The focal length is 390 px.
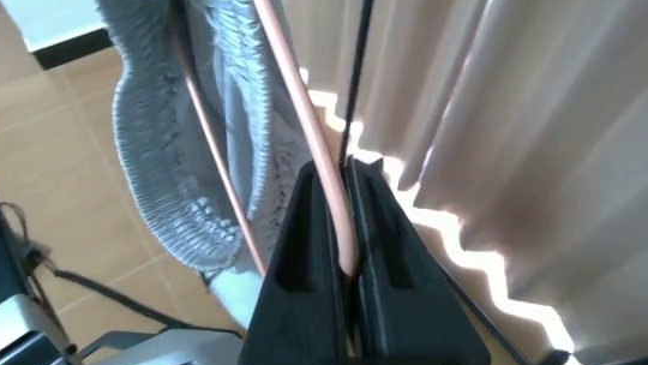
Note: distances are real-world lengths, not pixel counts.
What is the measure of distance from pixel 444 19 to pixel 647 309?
0.74 m

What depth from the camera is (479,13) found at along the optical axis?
745mm

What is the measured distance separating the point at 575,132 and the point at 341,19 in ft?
2.37

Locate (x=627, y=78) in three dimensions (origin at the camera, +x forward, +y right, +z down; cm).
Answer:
(63.7, 48.9, -16.8)

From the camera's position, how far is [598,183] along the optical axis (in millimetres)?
771

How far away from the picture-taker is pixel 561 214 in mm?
878

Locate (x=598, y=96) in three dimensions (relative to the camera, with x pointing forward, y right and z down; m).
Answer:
(0.689, 0.480, -0.150)

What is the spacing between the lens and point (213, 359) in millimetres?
731

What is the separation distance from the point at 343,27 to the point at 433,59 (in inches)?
13.75

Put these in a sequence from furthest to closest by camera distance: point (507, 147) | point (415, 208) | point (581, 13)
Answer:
point (415, 208)
point (507, 147)
point (581, 13)

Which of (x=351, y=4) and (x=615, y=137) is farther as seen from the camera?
(x=351, y=4)

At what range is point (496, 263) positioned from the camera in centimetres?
115.1

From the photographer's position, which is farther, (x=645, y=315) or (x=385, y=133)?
(x=385, y=133)

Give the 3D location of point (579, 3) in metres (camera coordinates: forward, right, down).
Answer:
(0.634, 0.410, -0.289)

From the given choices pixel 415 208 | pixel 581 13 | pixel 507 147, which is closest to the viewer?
pixel 581 13

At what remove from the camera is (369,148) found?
1396 millimetres

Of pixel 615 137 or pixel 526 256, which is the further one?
pixel 526 256

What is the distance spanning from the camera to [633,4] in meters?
0.57

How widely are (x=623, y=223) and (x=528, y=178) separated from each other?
19.9cm

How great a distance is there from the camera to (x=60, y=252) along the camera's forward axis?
113.0 cm

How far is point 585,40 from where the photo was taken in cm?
65.0

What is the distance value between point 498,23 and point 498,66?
10.1 cm

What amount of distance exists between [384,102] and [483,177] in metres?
0.37
